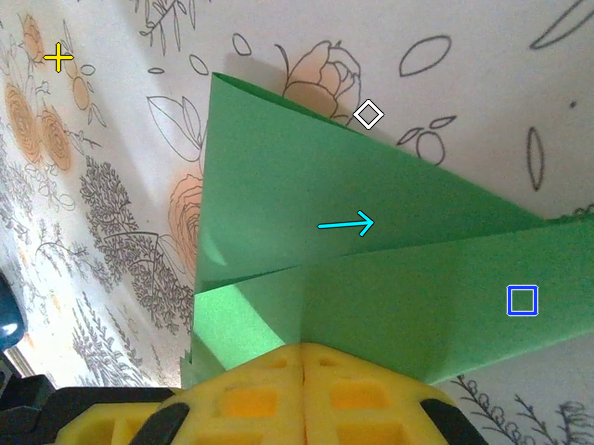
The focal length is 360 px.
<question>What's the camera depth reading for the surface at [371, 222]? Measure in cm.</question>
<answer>6.8 cm</answer>
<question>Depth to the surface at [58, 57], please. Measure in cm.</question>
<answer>13.4 cm</answer>
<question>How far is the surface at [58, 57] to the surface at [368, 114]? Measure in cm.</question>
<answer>13.1 cm</answer>
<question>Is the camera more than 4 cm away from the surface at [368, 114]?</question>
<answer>yep</answer>
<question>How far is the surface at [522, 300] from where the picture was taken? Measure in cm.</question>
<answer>5.5 cm</answer>
